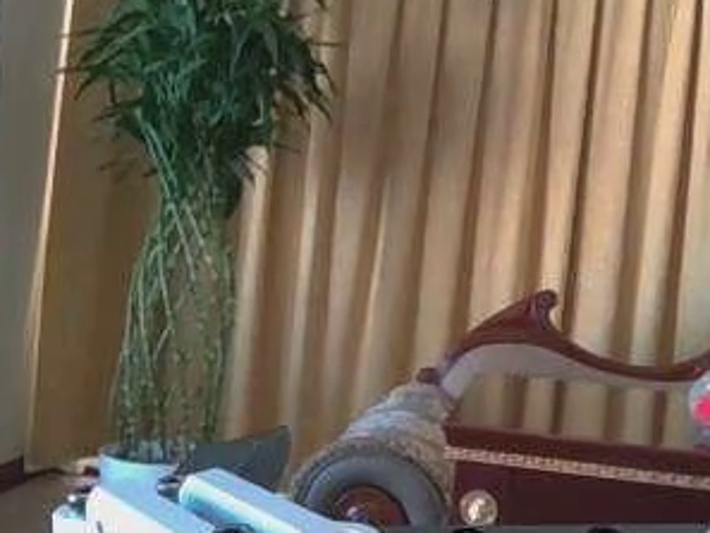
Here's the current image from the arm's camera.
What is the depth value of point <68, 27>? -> Estimated at 136.6 inches.
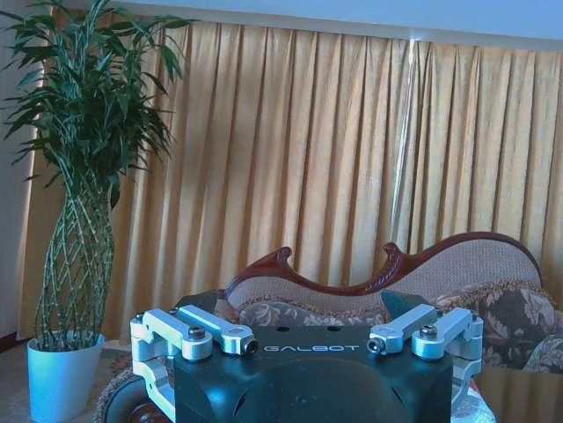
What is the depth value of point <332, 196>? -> Estimated at 93.2 inches.
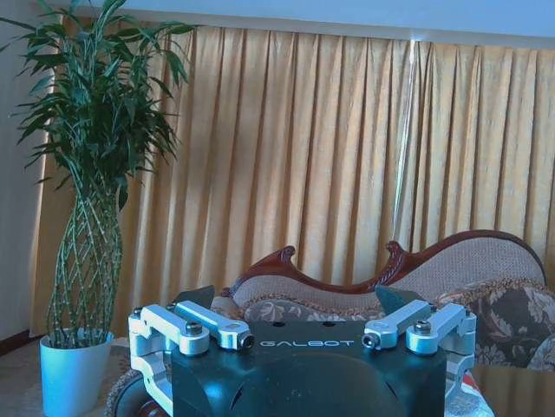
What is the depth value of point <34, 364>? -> Estimated at 82.4 inches.
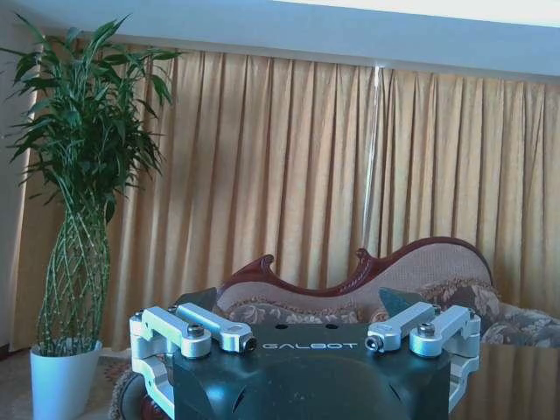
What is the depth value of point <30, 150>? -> Estimated at 96.0 inches.
